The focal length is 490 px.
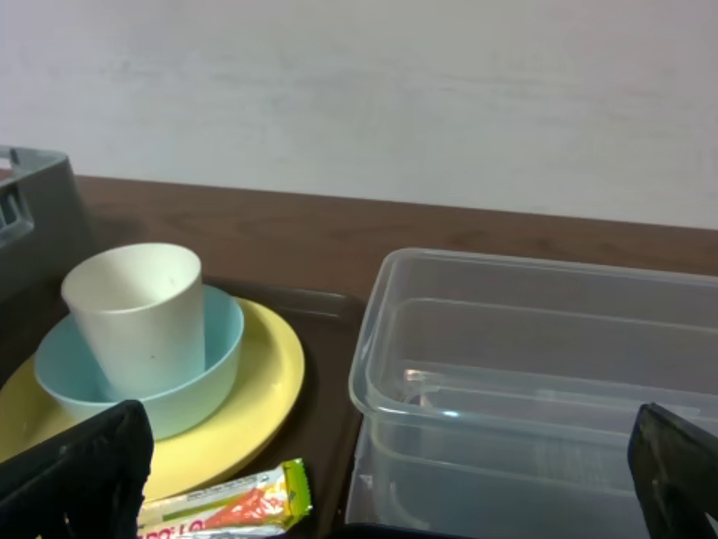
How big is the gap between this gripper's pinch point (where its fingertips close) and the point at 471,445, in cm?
10.9

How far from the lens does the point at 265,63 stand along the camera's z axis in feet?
1.849

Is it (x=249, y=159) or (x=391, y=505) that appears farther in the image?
(x=249, y=159)

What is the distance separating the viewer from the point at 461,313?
1.011 feet

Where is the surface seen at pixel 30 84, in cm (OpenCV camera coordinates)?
(-41.8, -23.6, 63.6)

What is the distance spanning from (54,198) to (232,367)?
264 millimetres

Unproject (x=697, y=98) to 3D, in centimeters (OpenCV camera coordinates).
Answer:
(35.6, -18.0, 48.6)

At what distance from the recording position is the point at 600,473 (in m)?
0.183

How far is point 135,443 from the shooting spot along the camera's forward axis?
92 mm

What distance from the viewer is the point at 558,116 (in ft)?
1.717

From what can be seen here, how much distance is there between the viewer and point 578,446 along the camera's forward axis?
178 mm

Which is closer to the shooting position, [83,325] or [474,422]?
[474,422]

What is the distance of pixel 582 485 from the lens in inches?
7.44

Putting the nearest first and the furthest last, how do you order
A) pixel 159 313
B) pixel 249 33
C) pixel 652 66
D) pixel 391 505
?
pixel 391 505 → pixel 159 313 → pixel 652 66 → pixel 249 33

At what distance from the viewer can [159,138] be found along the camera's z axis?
638mm

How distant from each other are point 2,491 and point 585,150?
0.582 meters

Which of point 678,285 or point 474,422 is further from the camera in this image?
point 678,285

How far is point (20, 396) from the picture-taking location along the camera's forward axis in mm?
308

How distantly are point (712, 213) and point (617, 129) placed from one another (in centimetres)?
15.6

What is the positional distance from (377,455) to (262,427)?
11.0 cm

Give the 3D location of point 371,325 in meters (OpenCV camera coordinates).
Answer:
(0.006, 0.027, 0.232)

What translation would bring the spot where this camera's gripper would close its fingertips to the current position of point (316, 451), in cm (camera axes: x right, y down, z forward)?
(-3.0, 7.3, 19.5)

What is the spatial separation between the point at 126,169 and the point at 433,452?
0.621 metres

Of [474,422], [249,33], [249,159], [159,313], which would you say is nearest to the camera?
[474,422]

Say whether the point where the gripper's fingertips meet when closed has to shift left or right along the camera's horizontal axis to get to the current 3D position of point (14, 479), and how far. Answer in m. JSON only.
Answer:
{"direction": "left", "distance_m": 0.052}

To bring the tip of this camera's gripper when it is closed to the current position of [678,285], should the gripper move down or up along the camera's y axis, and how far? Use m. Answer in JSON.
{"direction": "up", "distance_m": 0.025}

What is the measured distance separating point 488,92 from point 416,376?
1.128ft
